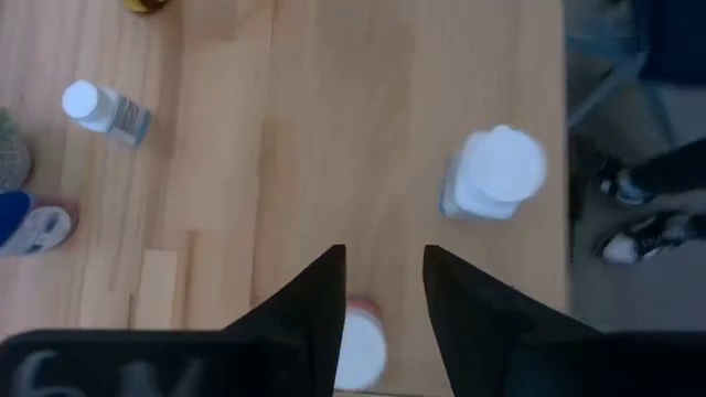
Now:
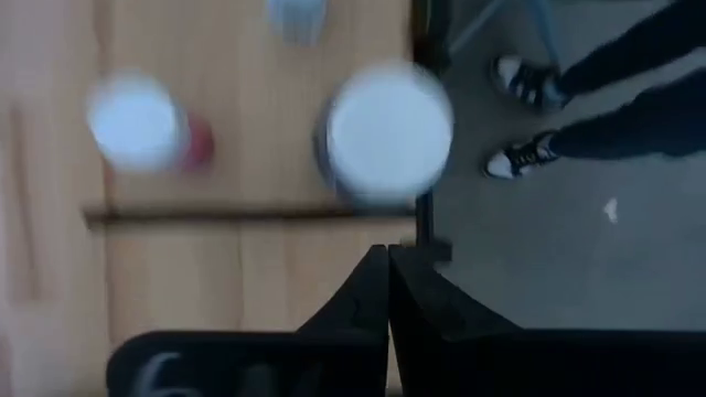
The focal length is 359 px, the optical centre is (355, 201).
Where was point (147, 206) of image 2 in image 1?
hidden
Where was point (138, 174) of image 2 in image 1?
hidden
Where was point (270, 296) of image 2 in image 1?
out of view
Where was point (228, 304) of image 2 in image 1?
out of view
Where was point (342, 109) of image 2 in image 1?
hidden
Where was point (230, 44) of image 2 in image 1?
[401, 222]
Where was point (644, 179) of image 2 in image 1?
out of view
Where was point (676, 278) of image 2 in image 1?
out of view
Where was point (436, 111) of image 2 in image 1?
hidden
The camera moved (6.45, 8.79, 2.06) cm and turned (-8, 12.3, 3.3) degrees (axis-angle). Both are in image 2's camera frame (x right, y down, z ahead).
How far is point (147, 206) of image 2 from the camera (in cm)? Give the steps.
Same point in image 1: hidden, so can't triangulate
Estimated depth ≈ 24.3 cm
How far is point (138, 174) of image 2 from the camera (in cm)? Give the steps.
Same point in image 1: hidden, so can't triangulate
Estimated depth ≈ 24.1 cm
